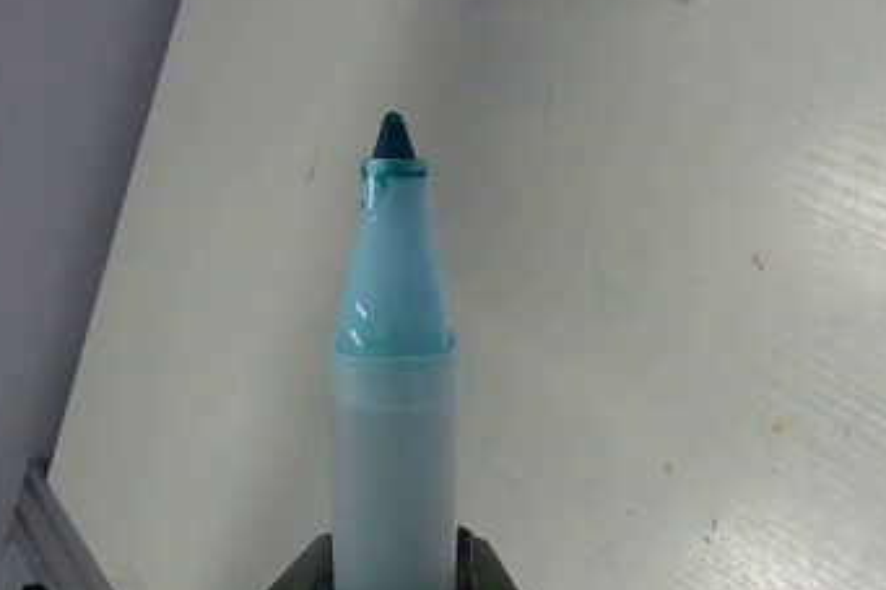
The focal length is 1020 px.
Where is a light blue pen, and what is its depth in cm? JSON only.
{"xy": [393, 352], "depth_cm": 11.0}
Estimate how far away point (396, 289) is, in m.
0.110
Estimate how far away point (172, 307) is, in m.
0.648
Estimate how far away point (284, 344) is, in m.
0.548
